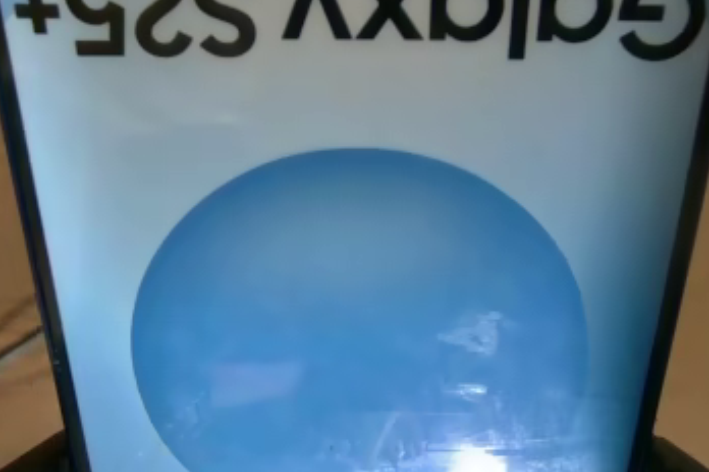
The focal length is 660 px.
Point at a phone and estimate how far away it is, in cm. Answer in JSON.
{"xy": [359, 76], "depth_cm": 6.7}
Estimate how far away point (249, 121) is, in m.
0.07
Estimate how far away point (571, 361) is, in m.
0.08
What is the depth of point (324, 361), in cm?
8.0
